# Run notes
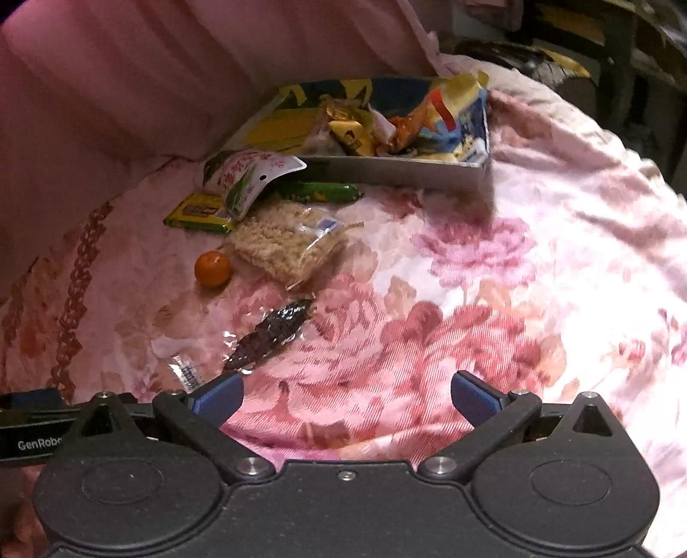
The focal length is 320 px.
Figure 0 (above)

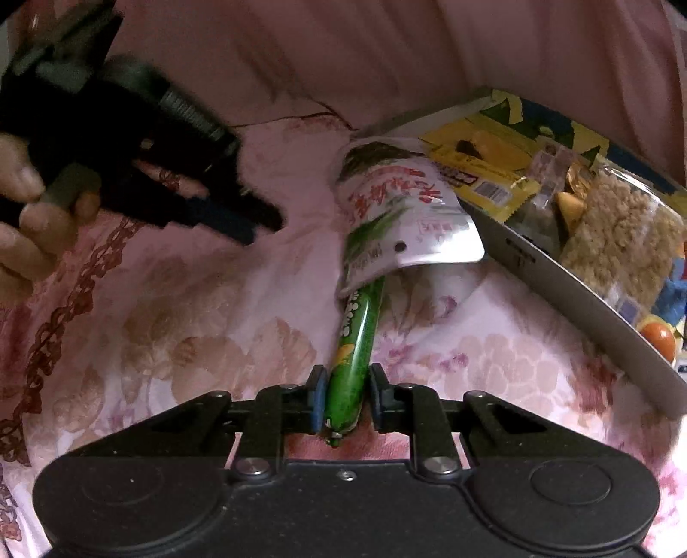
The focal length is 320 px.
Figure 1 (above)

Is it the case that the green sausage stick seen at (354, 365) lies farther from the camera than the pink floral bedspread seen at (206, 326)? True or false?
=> false
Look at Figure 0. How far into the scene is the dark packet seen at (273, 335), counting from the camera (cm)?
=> Approximately 22.9 cm.
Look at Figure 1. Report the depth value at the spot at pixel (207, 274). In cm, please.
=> Roughly 22.2 cm.
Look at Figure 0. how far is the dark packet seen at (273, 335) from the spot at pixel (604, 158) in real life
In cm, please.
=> 39.2 cm or so.
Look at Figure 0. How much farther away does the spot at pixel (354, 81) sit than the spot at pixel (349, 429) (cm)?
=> 25.5 cm.
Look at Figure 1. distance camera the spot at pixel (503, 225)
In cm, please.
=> Maybe 17.7 cm.
